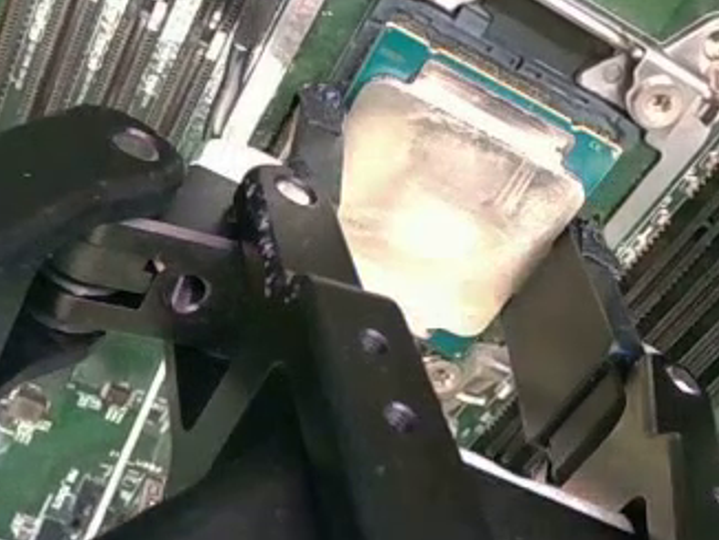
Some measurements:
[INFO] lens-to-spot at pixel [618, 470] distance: 4.2 inches.
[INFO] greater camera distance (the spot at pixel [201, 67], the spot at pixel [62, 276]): The spot at pixel [201, 67].
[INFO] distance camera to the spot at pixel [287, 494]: 2.9 inches.
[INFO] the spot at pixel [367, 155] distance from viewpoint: 5.6 inches.
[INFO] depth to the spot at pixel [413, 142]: 5.5 inches.
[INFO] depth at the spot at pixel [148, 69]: 5.8 inches.
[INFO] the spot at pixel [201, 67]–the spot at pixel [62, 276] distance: 2.3 inches.
